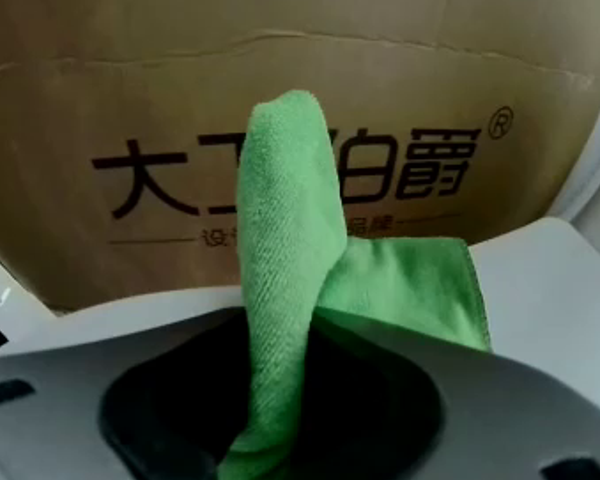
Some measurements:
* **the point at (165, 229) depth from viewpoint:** 23 centimeters
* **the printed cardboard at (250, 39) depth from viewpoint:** 13 centimeters
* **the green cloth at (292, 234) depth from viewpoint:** 10 centimeters
